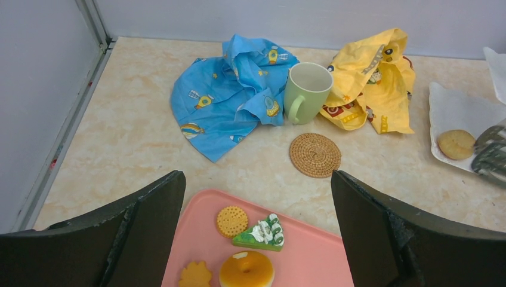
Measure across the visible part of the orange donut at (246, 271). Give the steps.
Real size: about 6.6 cm
Edges: (221, 268), (273, 268)
Size in pixels = 273 - 221 = 52 px
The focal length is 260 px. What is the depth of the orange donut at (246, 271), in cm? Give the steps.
Depth = focal length * real size / size in pixels = 260 * 6.6 / 52 = 33.0 cm
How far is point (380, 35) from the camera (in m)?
0.54
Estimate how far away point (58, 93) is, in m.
0.51
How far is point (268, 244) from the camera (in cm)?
35.1
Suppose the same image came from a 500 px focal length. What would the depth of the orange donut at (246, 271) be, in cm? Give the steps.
Depth = focal length * real size / size in pixels = 500 * 6.6 / 52 = 63.5 cm
